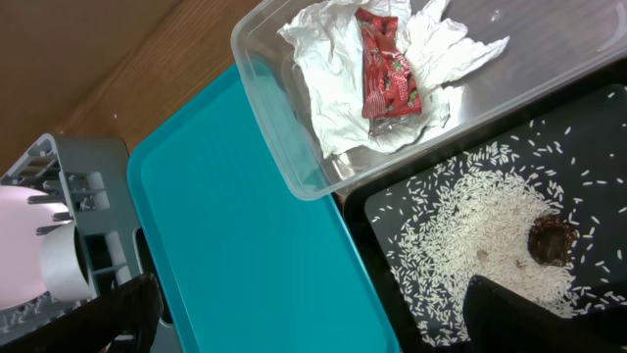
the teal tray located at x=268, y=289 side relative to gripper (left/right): left
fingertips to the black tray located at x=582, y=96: 9.0 inches right; 0.8 inches up; 7.8 inches forward
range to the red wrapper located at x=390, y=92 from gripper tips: 9.2 inches
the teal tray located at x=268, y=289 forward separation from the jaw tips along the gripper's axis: 9.1 inches
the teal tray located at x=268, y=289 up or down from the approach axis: down
